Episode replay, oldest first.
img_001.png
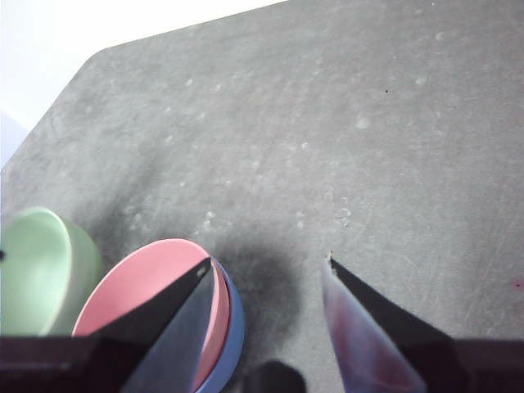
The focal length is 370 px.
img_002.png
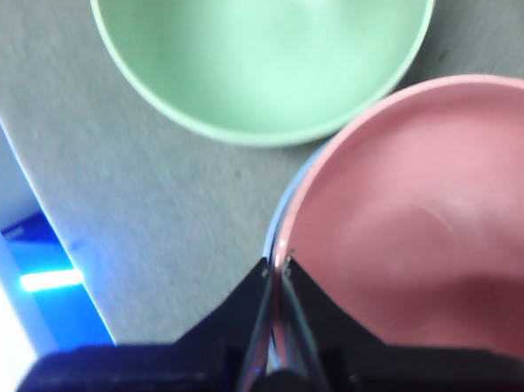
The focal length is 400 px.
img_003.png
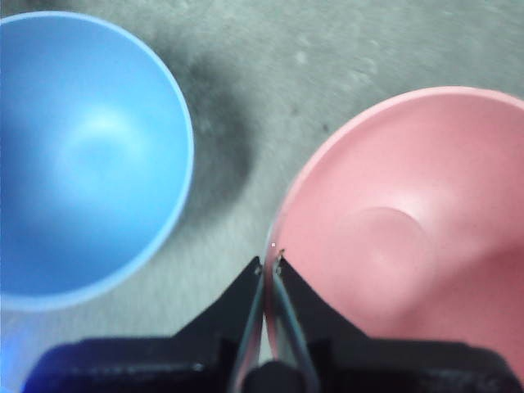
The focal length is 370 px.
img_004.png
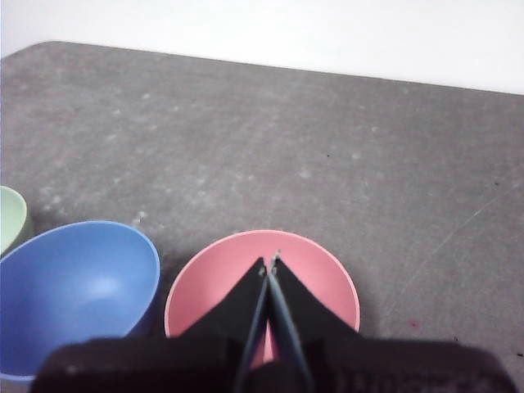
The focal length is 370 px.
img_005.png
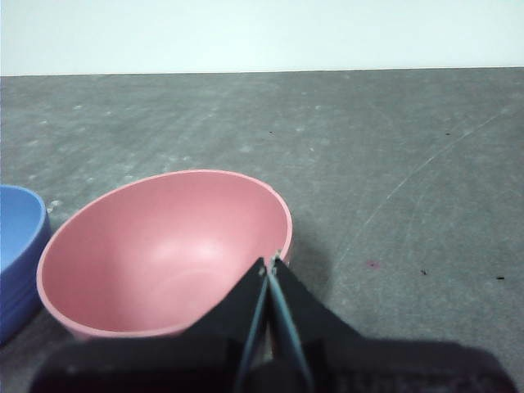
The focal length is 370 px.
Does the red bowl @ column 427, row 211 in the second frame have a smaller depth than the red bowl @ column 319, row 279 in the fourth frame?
yes
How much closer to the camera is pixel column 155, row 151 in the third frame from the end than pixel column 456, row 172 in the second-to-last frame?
0.272 meters
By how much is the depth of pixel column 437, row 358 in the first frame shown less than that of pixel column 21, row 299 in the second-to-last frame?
0.260 meters
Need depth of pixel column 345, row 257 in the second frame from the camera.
0.171 meters
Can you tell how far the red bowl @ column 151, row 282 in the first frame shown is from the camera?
0.371 meters
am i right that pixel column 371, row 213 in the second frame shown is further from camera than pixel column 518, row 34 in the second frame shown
no
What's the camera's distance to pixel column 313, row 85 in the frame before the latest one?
0.720 meters
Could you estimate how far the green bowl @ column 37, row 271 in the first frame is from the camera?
0.441 meters
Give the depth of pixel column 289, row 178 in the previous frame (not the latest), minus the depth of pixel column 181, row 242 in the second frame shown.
0.273 meters
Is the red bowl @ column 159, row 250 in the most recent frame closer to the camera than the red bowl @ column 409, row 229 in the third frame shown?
no
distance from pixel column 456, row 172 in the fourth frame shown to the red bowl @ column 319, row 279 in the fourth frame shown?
0.301 meters
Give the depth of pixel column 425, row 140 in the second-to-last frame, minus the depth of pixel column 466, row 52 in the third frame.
0.294 meters
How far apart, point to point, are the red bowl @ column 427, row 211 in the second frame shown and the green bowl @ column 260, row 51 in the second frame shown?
0.135 meters
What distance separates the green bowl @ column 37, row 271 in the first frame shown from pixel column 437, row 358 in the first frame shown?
0.489 meters
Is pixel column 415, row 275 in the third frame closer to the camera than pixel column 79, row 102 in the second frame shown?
yes
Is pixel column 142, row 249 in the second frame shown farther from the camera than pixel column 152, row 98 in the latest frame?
no
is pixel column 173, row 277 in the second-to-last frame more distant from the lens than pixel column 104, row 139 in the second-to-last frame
no
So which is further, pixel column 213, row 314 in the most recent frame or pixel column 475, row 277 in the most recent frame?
pixel column 475, row 277 in the most recent frame
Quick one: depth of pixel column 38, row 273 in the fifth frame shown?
0.207 meters
